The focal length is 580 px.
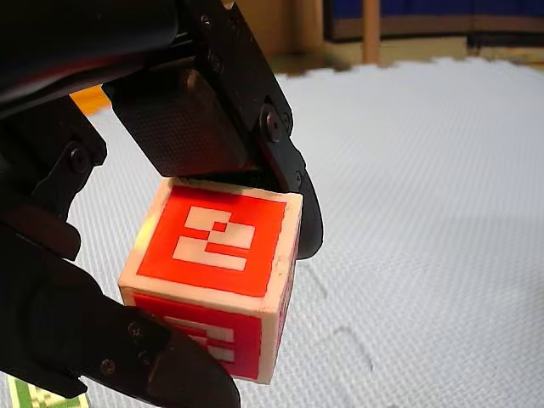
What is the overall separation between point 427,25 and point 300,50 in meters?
0.827

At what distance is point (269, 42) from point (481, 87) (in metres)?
1.785

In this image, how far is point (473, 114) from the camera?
52.8cm

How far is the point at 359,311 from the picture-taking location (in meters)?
0.310

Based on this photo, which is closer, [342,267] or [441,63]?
[342,267]

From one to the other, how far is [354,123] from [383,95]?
0.277ft

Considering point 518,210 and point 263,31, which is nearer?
point 518,210

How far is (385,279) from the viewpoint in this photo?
1.084 feet

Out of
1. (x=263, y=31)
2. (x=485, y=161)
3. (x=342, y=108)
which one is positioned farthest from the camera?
(x=263, y=31)

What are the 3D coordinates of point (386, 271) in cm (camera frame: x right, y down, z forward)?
(9.3, 2.3, 33.6)

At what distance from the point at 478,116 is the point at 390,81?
0.127 metres

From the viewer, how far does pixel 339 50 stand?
229.4 centimetres

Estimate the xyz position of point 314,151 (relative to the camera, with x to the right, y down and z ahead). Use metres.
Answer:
(0.069, -0.068, 0.476)

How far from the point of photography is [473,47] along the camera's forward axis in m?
2.301

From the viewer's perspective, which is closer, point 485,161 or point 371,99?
point 485,161

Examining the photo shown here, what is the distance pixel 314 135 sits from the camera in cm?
50.3

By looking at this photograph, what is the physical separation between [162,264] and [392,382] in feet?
0.607

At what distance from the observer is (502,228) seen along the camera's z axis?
1.182 feet

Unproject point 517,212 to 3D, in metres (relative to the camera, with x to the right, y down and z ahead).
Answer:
(0.212, -0.016, 0.375)

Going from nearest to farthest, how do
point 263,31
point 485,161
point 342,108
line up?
point 485,161 < point 342,108 < point 263,31

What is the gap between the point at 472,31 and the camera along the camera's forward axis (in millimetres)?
2638

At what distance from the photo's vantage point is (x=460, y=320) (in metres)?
0.293

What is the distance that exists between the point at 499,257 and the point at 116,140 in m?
0.365
